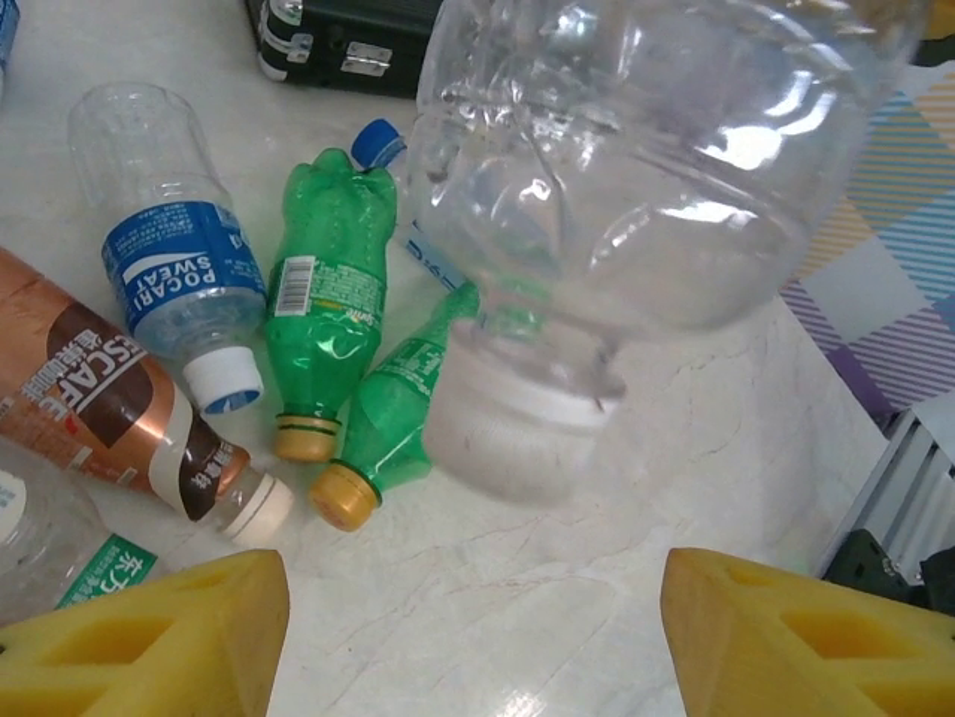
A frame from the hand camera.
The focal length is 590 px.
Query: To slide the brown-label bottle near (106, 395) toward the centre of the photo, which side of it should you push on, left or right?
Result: left
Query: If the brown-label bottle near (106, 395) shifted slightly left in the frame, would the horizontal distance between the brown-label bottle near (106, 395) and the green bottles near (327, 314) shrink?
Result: no
